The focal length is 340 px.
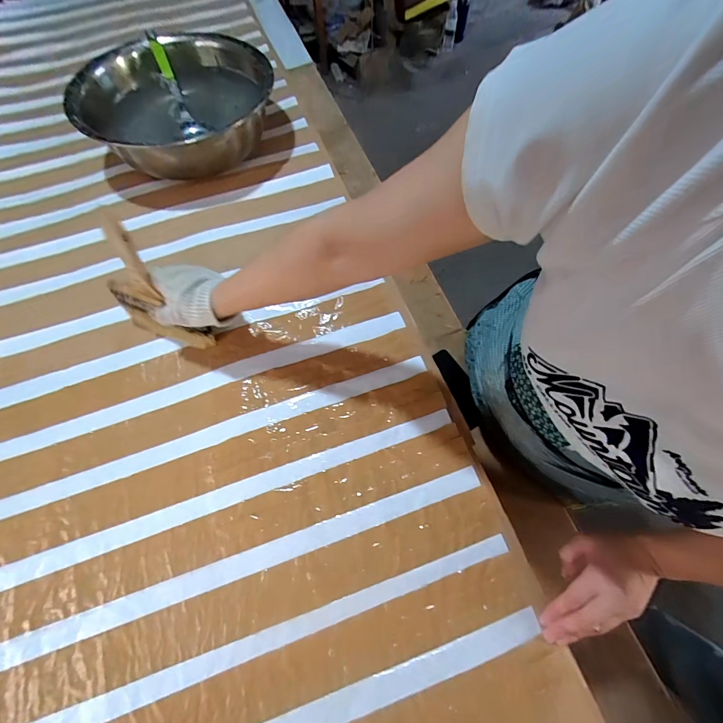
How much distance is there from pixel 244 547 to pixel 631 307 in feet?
1.546

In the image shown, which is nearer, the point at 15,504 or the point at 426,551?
the point at 426,551

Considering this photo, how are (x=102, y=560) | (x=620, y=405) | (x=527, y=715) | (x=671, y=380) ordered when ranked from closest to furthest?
1. (x=671, y=380)
2. (x=620, y=405)
3. (x=527, y=715)
4. (x=102, y=560)

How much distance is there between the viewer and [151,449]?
0.490 meters

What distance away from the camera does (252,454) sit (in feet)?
1.563

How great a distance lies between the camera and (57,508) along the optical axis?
468mm

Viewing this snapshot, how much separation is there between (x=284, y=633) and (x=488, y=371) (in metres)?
0.437

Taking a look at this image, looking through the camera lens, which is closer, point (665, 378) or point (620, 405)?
point (665, 378)

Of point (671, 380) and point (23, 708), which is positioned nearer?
point (671, 380)

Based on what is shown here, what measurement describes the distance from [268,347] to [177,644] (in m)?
0.390

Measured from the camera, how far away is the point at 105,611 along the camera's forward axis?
41.7cm

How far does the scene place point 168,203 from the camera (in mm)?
662

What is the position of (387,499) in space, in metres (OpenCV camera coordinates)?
(0.035, 0.185, 0.453)

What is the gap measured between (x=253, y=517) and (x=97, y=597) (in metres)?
0.210

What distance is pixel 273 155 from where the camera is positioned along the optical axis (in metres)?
0.724

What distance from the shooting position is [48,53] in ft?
3.042

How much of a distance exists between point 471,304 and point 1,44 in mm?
1452

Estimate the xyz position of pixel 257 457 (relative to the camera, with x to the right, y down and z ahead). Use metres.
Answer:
(-0.145, 0.135, 0.474)

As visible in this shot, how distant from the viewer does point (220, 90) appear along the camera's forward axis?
739 mm

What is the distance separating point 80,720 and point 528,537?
0.653m

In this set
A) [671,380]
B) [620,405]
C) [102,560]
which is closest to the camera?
[671,380]

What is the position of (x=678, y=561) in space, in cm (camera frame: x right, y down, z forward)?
(35.0, 22.2, 37.4)

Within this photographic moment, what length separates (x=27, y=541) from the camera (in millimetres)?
453
